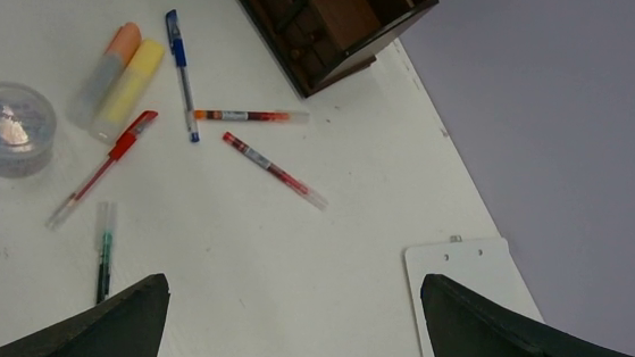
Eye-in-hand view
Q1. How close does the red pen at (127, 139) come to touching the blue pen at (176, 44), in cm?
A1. 3.2 cm.

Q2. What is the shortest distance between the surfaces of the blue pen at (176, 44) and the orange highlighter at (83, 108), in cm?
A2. 3.6 cm.

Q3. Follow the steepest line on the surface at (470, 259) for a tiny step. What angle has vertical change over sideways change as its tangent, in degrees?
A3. 1 deg.

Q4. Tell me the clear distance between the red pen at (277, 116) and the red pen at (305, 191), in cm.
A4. 1.4 cm.

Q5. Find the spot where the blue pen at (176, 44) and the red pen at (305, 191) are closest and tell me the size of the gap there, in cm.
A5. 2.9 cm.

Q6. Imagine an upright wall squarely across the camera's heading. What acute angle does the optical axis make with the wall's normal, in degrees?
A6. 51 deg.

